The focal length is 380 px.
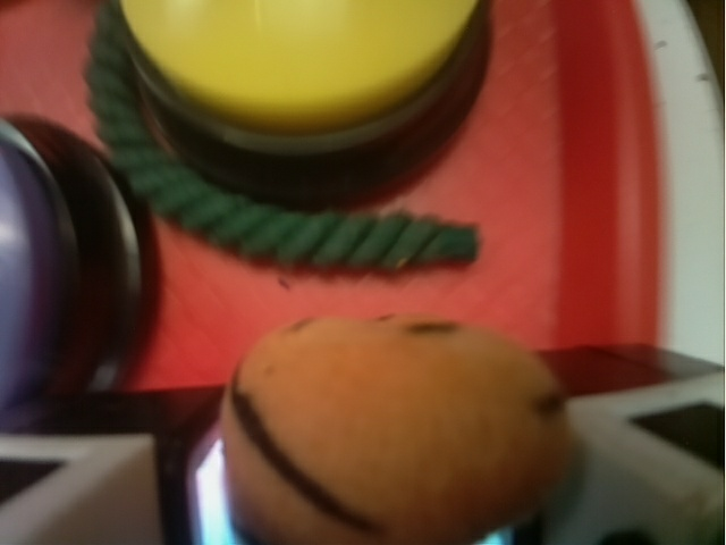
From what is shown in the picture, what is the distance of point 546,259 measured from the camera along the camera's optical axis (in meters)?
0.092

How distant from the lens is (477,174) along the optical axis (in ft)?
0.308

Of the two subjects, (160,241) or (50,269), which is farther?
(160,241)

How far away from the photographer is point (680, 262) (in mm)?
95

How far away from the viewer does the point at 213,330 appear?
89 millimetres

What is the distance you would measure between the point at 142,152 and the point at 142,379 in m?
0.053

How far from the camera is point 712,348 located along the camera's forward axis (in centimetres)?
9.3

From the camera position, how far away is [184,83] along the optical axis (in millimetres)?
62

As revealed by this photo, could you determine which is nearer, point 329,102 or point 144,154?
point 329,102

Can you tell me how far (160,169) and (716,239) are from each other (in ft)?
0.490

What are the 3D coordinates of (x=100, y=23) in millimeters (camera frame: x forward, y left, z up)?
(86, 61, 64)

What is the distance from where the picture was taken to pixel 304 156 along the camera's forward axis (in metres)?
0.071

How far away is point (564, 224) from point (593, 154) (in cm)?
1.8

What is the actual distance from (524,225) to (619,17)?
2.18 inches

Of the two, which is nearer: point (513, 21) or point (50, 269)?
point (50, 269)

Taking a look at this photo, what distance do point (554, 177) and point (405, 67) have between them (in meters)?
0.057

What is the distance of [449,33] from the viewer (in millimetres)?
60

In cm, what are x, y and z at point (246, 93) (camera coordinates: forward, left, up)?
(6.1, 1.6, 3.1)

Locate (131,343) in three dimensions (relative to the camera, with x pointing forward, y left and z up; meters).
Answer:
(0.079, 0.046, -0.014)

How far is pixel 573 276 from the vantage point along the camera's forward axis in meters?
0.087

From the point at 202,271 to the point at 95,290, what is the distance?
0.95 inches
